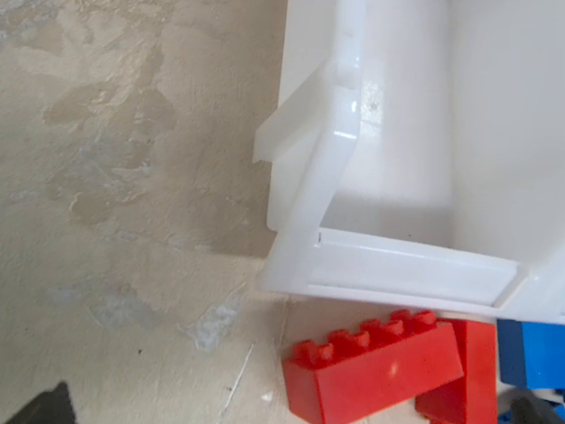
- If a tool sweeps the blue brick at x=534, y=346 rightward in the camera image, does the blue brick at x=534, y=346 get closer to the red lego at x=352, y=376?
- No
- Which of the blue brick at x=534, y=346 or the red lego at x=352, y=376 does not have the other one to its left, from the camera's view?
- The red lego
